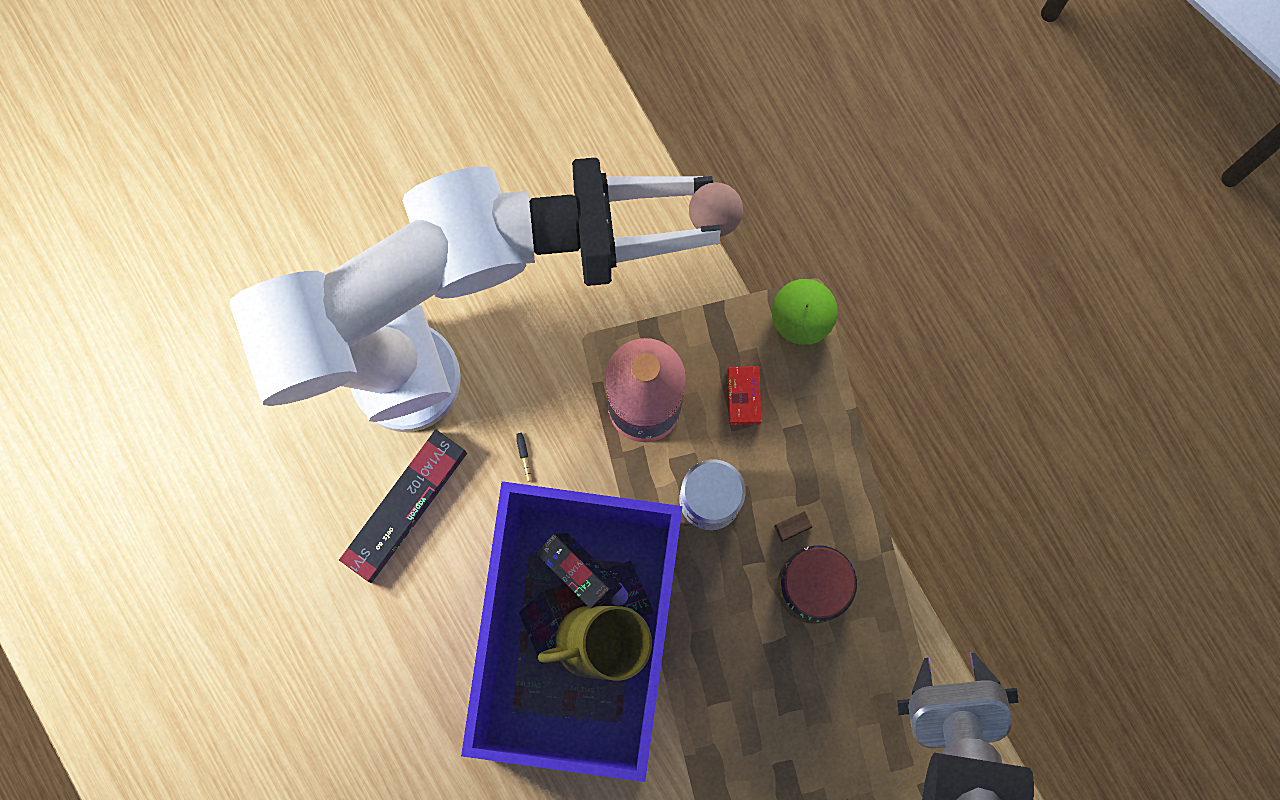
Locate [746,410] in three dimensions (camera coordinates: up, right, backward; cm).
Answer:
(-1.3, 12.7, -255.3)

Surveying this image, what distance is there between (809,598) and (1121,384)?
3.338ft

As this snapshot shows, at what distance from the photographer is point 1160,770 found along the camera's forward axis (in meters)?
3.193

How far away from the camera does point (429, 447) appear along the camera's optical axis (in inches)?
99.65

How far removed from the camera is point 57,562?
255.0cm

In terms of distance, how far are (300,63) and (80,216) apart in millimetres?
326

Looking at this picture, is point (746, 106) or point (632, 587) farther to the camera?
point (746, 106)

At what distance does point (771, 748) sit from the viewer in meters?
2.521

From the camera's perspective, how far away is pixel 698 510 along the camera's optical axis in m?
2.449

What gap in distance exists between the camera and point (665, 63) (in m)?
3.340

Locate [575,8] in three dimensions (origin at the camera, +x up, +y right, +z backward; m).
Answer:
(0.484, -0.080, -2.644)

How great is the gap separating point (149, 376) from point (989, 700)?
1067 millimetres

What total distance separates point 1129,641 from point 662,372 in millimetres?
1229

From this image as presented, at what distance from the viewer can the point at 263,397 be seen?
83.33 inches

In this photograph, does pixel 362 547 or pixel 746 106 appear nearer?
pixel 362 547

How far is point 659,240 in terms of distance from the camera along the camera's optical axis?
2200mm

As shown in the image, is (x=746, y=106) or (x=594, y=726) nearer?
(x=594, y=726)
